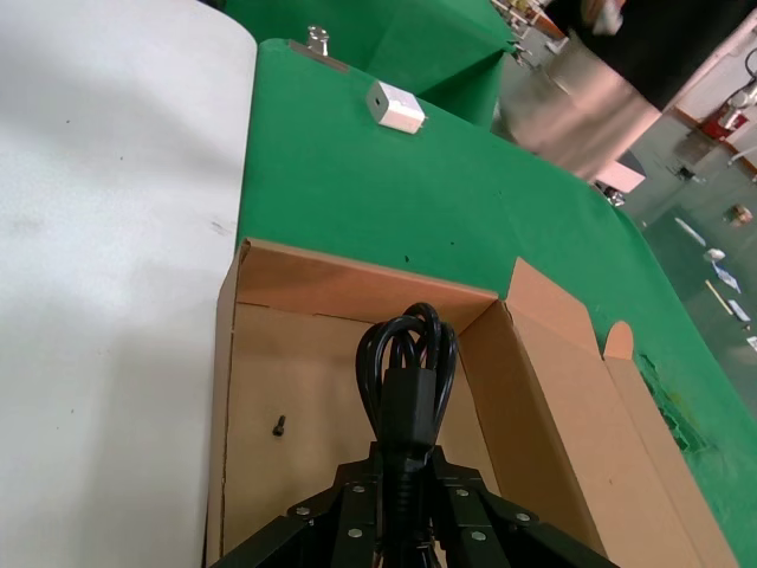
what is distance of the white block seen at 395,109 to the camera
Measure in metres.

0.498

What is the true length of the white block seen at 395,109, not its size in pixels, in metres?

0.067

